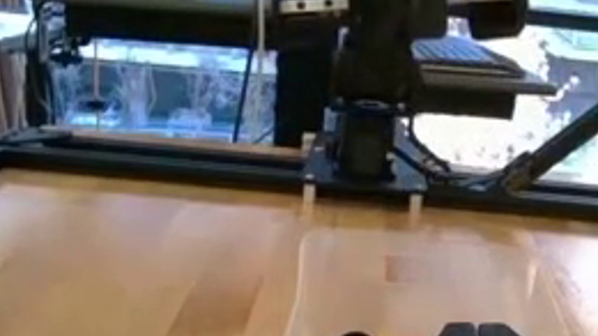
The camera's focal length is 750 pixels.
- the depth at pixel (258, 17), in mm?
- Pixel (258, 17) appears at a camera distance of 1195mm.
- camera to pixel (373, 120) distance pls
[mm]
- The z-distance from the camera to pixel (373, 120) is 748mm.
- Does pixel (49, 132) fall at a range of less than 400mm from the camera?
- no
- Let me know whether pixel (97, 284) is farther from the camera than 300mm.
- yes
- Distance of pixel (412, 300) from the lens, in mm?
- Pixel (412, 300) has a depth from the camera of 545mm.
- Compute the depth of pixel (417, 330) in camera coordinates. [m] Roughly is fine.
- Measured from the camera, pixel (417, 330) is 0.50m away.
